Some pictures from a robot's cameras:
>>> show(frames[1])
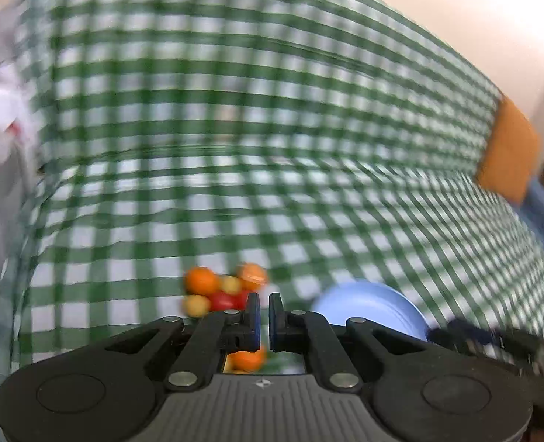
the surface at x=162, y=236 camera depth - 36.8 centimeters
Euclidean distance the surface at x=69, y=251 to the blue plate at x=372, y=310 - 44.3 centimeters
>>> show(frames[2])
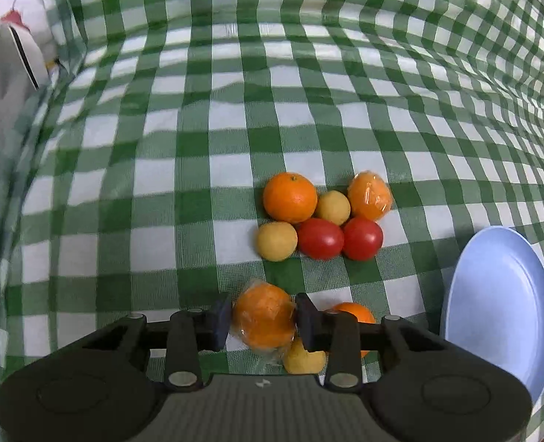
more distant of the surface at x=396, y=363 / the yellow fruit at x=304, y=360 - the yellow fruit at x=304, y=360
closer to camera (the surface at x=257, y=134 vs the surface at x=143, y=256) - the surface at x=143, y=256
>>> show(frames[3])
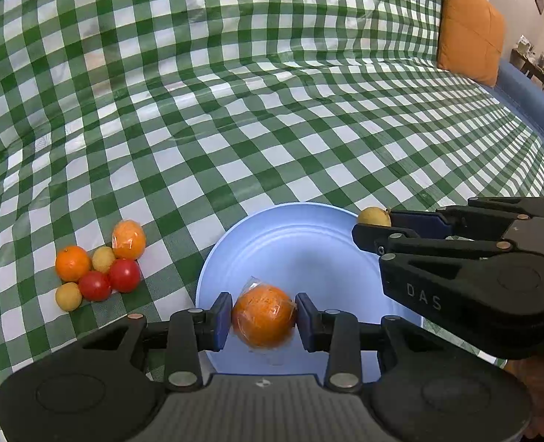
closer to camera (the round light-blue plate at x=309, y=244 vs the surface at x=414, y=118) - the round light-blue plate at x=309, y=244
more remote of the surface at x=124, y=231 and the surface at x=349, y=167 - the surface at x=349, y=167
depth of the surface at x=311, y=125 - 38.4 centimeters
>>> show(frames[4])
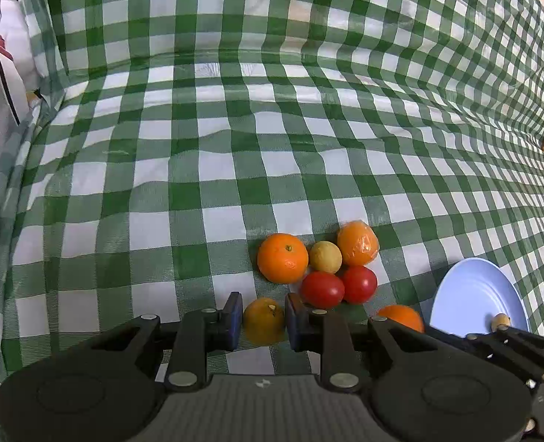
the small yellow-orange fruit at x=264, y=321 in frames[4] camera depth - 13.2 centimeters
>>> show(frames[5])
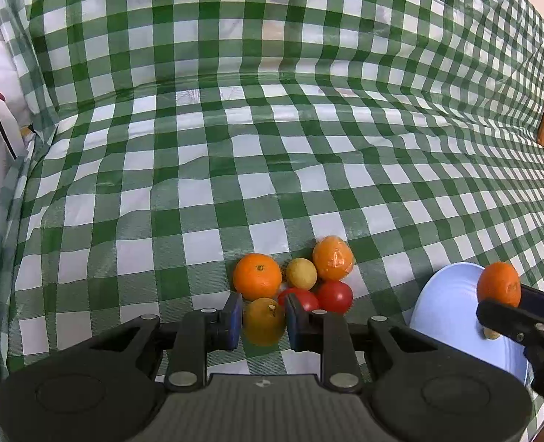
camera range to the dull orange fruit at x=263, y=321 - 13.1 centimeters
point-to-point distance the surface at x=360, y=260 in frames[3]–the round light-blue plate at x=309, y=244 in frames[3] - 5.3 centimeters
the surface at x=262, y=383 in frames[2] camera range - 5.8 centimeters
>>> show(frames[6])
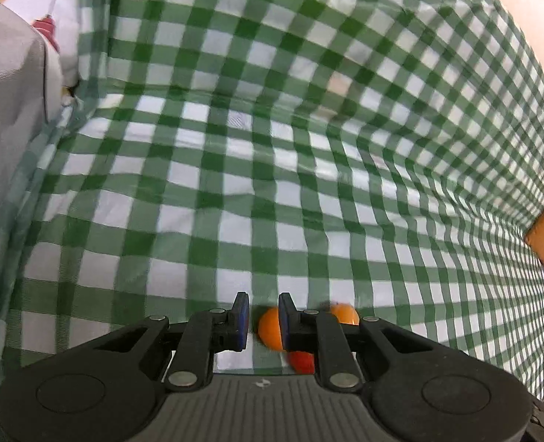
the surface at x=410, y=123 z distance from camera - 41.9 centimeters
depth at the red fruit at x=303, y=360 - 21.3 centimeters
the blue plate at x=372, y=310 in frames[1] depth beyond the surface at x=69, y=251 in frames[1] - 8.2 centimeters
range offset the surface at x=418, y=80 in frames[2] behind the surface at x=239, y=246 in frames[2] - 10.7 centimeters
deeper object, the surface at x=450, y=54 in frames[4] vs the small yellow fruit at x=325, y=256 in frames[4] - the surface at x=450, y=54 in frames[4]
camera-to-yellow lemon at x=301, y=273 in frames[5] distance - 22.2 centimeters
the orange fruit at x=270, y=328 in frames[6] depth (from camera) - 21.5 centimeters
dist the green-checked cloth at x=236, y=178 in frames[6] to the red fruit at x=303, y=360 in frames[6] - 20.3 centimeters
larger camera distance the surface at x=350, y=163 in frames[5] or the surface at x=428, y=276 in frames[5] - the surface at x=350, y=163 in frames[5]
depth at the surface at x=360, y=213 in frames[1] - 53.8 centimeters
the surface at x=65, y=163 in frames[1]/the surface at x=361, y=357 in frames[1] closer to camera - the surface at x=361, y=357 in frames[1]
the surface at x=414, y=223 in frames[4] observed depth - 26.7 centimeters
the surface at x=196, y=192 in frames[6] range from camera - 27.3 centimeters
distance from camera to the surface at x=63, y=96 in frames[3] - 31.6 centimeters
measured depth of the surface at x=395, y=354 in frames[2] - 6.8 centimeters
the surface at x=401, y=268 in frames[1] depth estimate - 47.0 centimeters
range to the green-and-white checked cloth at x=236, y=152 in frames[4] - 25.7 centimeters
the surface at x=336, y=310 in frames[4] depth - 21.0 centimeters
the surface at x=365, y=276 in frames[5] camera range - 24.6 centimeters
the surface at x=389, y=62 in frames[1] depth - 55.1 centimeters
